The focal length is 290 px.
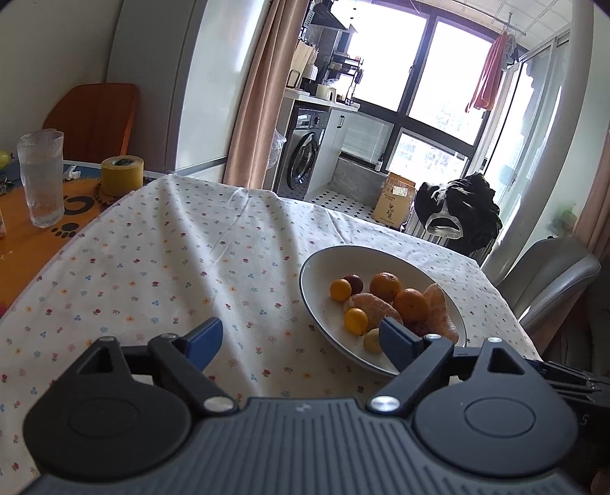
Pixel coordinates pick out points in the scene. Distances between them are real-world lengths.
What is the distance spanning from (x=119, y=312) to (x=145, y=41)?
105.9cm

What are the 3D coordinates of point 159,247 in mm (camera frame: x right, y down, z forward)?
(-177, -8, 321)

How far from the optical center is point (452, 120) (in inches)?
87.77

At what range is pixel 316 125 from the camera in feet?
6.111

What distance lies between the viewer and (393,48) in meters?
2.175

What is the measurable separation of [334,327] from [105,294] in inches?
9.49

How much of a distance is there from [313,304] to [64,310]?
257mm

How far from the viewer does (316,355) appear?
259mm

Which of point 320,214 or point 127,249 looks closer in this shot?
point 127,249

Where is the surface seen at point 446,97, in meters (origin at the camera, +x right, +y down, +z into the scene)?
(1.380, -1.493, 2.143)

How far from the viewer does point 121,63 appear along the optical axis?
0.777 m

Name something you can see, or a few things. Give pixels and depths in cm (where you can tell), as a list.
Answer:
- floral tablecloth [153,259]: 30.0 cm
- blown-out windows [412,72]

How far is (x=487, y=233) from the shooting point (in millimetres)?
1070

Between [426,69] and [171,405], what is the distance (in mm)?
2995

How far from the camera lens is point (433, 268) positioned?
0.480 metres

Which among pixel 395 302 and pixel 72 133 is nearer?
pixel 395 302

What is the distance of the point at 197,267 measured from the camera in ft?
0.973

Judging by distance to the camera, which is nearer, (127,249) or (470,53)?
(127,249)
